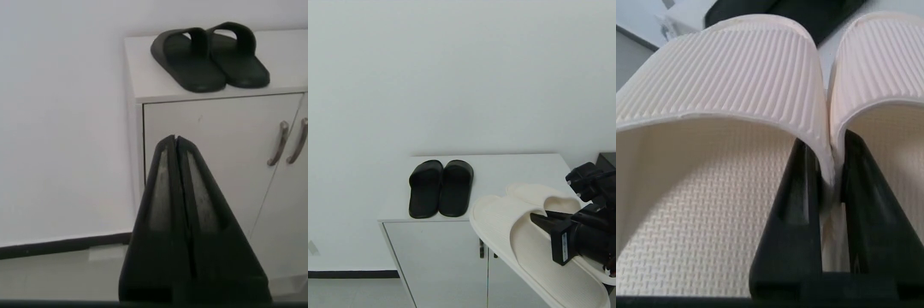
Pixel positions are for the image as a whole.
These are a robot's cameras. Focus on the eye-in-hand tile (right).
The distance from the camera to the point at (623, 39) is 1.70 meters.
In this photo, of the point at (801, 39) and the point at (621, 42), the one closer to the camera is the point at (801, 39).
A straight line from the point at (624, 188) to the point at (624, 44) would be 1.83 meters long.
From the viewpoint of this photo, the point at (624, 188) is 0.14 meters away.
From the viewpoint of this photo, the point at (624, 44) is 1.69 meters away.
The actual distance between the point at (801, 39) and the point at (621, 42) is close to 1.85 meters.
